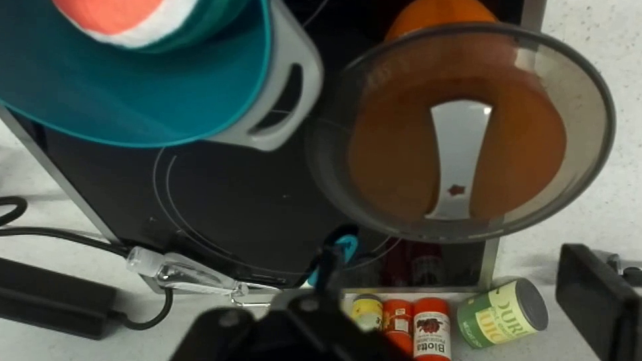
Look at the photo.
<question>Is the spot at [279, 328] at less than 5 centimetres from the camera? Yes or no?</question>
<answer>No</answer>
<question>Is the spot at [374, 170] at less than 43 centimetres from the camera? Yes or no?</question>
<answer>Yes</answer>
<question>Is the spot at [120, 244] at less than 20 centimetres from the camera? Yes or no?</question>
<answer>No</answer>
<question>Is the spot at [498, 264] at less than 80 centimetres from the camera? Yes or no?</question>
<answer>Yes</answer>
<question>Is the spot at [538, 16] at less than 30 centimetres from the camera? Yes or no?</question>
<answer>Yes</answer>
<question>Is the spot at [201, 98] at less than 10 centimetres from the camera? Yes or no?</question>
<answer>No</answer>
